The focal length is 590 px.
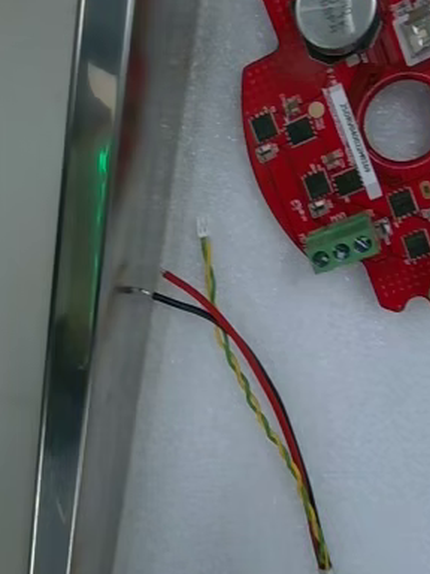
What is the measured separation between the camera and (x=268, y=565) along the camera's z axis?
17.6 cm

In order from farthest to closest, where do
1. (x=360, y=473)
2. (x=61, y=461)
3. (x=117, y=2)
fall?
(x=360, y=473) → (x=61, y=461) → (x=117, y=2)

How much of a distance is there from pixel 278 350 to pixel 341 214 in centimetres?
4.0

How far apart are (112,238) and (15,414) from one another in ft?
0.235

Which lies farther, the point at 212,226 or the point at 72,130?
the point at 212,226

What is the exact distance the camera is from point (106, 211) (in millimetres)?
134

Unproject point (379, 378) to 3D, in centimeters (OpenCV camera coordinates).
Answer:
(4.5, 2.5, 16.0)

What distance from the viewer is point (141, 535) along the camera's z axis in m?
0.177

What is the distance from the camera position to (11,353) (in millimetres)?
170

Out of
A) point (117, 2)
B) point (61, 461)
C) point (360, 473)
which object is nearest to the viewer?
point (117, 2)

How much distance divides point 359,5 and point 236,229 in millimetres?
58

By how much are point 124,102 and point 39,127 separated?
36 mm

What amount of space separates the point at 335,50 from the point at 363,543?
0.135 m

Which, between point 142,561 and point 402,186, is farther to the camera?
point 142,561

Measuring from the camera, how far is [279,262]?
0.155 m

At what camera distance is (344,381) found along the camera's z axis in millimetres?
161

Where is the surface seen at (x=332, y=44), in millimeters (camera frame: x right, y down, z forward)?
(24, -50, 124)

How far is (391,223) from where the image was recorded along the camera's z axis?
0.145 metres

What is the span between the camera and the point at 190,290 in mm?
159

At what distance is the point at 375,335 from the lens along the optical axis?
0.158 meters

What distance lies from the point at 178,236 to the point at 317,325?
0.044 m

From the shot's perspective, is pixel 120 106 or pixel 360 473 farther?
pixel 360 473

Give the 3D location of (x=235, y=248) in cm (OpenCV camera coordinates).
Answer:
(0.5, -1.0, 15.5)
